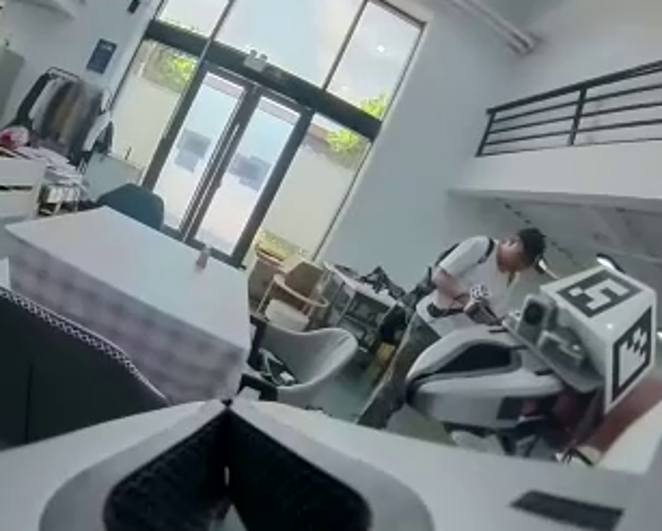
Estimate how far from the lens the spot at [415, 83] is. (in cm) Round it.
424cm
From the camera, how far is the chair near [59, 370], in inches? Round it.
14in
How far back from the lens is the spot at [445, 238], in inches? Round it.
183in
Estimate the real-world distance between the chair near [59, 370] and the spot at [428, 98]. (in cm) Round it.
498cm
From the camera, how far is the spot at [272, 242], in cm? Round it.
439cm
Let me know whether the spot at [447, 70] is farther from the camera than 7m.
nope
